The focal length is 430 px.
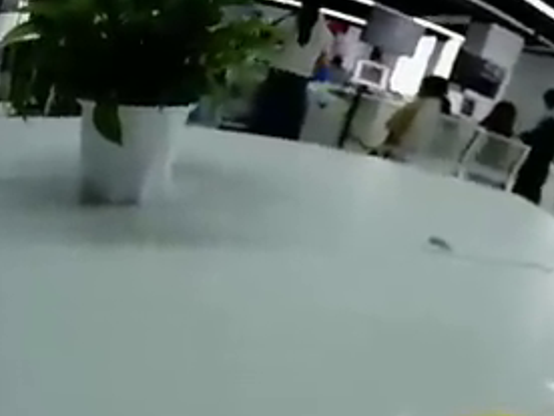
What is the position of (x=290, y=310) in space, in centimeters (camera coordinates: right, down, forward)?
(1.1, 9.1, 37.9)

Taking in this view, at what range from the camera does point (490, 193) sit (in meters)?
1.148

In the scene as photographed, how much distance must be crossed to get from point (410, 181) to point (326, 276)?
0.619m

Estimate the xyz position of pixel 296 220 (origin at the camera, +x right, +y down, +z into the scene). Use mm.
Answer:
(27, 17, 589)

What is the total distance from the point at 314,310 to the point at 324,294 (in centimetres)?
3.4

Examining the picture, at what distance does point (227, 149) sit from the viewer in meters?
0.876

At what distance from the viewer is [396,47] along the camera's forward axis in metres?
3.258

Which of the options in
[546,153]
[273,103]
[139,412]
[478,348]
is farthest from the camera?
[546,153]

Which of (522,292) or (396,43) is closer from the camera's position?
(522,292)

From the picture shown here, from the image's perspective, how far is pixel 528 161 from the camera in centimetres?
313.5

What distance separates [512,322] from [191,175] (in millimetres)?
515

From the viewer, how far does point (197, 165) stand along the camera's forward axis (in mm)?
734

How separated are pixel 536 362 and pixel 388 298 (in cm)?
17.5

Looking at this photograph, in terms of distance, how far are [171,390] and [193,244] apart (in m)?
0.215

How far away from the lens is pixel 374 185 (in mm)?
866

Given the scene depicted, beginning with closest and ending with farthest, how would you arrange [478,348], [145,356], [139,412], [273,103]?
1. [139,412]
2. [145,356]
3. [478,348]
4. [273,103]

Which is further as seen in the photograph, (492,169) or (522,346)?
(492,169)

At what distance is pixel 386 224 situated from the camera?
2.136ft

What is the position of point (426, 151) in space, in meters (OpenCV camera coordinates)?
(0.915, -0.369, 2.549)

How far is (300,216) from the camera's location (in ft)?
1.980

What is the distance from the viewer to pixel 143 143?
0.497 metres

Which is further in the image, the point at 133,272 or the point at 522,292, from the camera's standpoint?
the point at 522,292

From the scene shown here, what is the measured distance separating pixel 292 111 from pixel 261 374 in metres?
2.610
